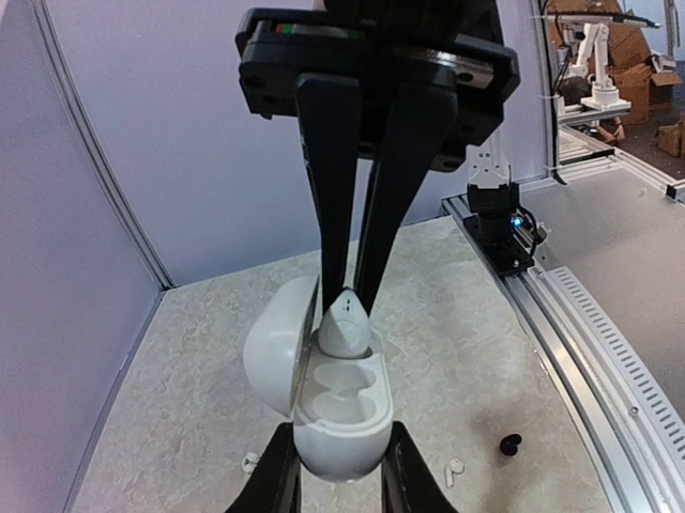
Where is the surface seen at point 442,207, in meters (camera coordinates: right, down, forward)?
(0.243, -0.103, 0.833)

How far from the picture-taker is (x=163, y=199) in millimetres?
790

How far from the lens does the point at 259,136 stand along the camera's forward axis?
72.5 centimetres

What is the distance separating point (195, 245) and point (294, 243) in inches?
9.90

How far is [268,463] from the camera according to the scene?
0.072 m

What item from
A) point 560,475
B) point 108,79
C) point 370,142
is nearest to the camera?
point 370,142

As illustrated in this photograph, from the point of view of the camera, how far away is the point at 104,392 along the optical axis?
0.569 meters

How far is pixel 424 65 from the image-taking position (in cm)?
10.3

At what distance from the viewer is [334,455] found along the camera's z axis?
71 millimetres

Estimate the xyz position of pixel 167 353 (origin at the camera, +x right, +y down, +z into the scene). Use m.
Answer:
(-0.331, 0.196, 0.630)

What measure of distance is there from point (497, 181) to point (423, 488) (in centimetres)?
53.4

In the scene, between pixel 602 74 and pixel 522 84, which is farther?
pixel 602 74

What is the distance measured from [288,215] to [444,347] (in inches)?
19.11

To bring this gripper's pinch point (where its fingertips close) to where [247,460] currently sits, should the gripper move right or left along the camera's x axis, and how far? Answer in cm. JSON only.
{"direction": "left", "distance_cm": 11.7}

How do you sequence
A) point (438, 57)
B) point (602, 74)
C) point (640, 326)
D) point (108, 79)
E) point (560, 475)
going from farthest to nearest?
1. point (602, 74)
2. point (108, 79)
3. point (640, 326)
4. point (560, 475)
5. point (438, 57)

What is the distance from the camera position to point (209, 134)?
71.6cm

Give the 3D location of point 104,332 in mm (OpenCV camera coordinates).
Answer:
(-481, 167, 627)

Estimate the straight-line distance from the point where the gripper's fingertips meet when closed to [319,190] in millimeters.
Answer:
73

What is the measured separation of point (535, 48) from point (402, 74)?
76.6 centimetres

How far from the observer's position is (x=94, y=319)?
0.610m

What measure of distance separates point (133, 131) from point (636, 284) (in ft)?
3.330

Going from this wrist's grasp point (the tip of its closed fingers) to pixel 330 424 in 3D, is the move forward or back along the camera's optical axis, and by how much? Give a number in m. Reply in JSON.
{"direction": "back", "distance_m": 0.020}

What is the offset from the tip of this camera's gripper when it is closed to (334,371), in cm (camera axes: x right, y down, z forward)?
(-0.2, -2.1, 0.1)

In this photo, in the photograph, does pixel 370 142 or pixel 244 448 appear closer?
pixel 370 142

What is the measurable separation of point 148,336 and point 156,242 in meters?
0.263

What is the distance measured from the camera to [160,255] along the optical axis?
87.2 cm

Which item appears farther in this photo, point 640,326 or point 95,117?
point 95,117
